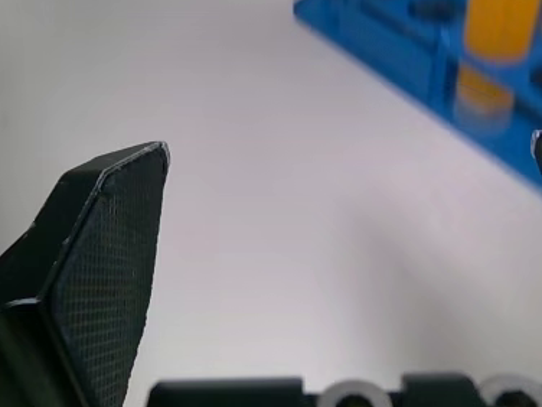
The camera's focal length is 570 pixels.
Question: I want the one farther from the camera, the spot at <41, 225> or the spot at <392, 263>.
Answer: spot at <392, 263>

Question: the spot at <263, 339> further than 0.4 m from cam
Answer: no

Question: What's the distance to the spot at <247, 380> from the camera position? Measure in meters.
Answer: 0.055

